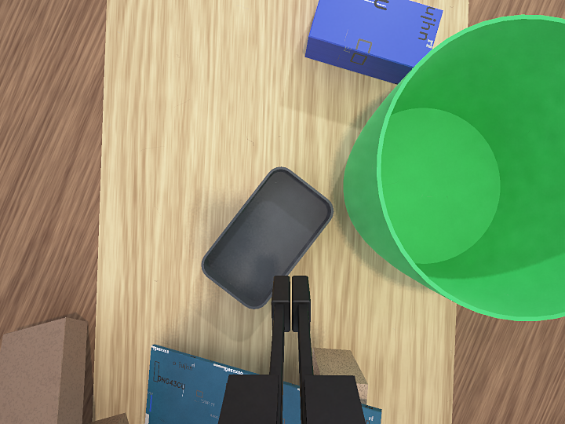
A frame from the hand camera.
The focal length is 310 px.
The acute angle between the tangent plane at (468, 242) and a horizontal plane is 1 deg.
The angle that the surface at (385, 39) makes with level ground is 0 deg.
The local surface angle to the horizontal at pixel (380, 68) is 90 deg.
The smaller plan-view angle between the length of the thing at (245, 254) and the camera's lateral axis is 52 deg.
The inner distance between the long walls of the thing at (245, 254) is 0.07 m.
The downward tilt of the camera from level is 89 deg.
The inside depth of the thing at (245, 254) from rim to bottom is 0.02 m.
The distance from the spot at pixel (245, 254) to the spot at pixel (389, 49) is 0.22 m.
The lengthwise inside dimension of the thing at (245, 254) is 0.12 m.
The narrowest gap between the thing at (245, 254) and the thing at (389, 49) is 0.11 m.
